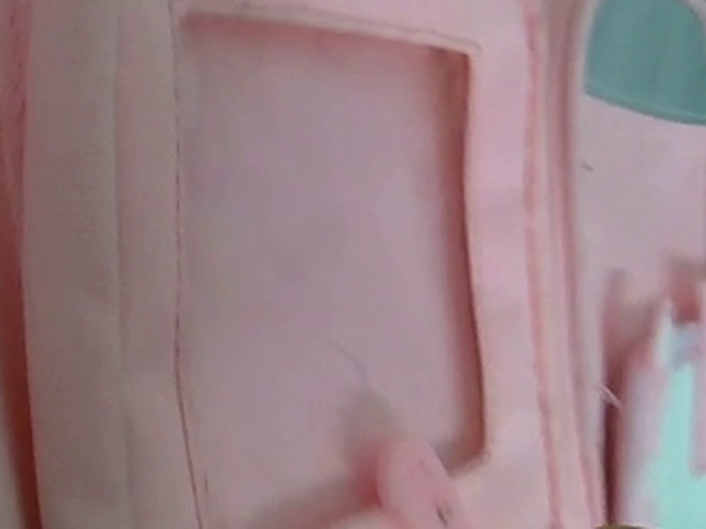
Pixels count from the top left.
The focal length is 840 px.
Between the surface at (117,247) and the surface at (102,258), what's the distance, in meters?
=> Roughly 0.002 m
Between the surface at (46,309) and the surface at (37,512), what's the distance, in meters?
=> Roughly 0.022 m
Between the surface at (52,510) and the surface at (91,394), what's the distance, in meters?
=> Roughly 0.013 m
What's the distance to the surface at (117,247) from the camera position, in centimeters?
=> Roughly 9.0 cm
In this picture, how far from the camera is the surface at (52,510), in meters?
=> Roughly 0.087 m
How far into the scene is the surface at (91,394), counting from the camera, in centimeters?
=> Roughly 8.7 cm
